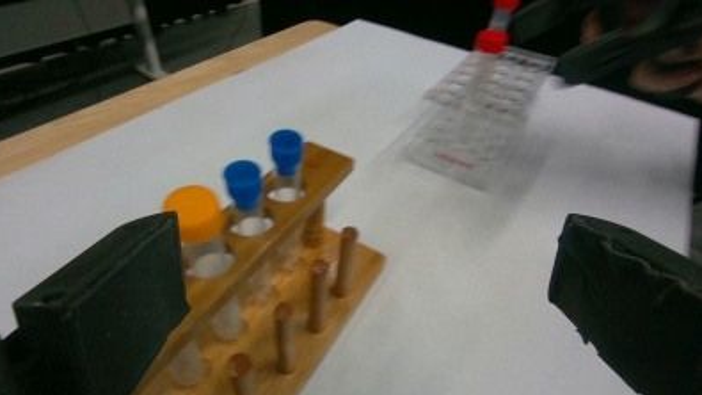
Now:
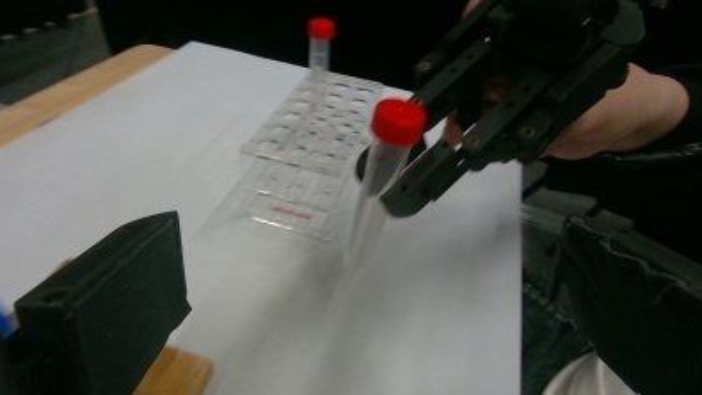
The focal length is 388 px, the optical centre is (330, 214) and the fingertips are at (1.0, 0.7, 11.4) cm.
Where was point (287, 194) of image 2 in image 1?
[452, 144]
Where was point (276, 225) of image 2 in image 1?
[437, 170]
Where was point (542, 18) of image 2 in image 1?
out of view
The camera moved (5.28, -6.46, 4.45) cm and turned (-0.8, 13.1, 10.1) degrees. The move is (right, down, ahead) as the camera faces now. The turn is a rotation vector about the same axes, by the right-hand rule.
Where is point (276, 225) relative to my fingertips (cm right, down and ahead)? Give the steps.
In image 1: (437, 170)
Lens distortion: small
Without the rotation = (437, 170) rotated by (0.8, -13.1, -10.1) degrees = (337, 156)
Shift in y = 156 − 225 = -69 px
Pixels from centre = 156 − 214 = -58 px
Depth = (focal length × move down − pixels from centre × move ahead) / shift = (388 × (-6.46) − (-58) × 4.45) / (-69) = (-2506.48 − (-258.1)) / (-69) = -2248.38 / (-69) = 32.6 cm
Right of the camera = (x − centre x) × depth / focal length = (276 − 330) × 32.6 / 388 = -4.5 cm
Down from the camera = (y − centre y) × depth / focal length = (225 − 214) × 32.6 / 388 = 0.9 cm
From the fingertips = (right, down, depth) − fingertips = (-4.5, 0.9, 32.6) − (1.0, 0.7, 11.4) = (-5.5, 0.2, 21.2) cm
Between the fingers? no
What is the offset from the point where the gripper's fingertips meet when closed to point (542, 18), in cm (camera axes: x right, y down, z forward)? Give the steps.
In image 1: out of view, so can't triangulate
Depth ≈ 17.3 cm
Right of the camera ≈ 9.6 cm
Down from the camera ≈ -8.8 cm
From the fingertips = (right, down, depth) − fingertips = (9.6, -8.8, 17.3) − (1.0, 0.7, 11.4) = (8.6, -9.5, 5.9) cm
Between the fingers? no
